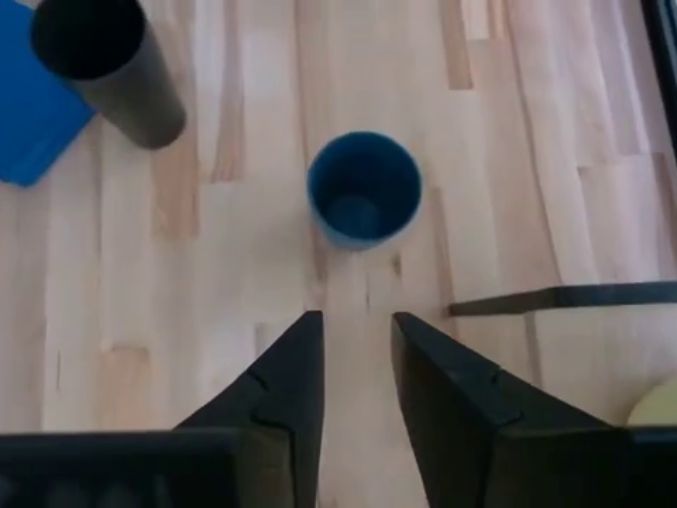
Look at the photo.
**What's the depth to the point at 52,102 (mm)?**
404 millimetres.

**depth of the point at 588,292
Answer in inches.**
9.0 inches.

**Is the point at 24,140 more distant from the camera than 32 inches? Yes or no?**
No.

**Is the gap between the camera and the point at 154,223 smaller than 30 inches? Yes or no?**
Yes.

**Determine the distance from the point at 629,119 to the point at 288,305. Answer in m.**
0.371 metres.

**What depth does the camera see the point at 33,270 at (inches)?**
15.4 inches.

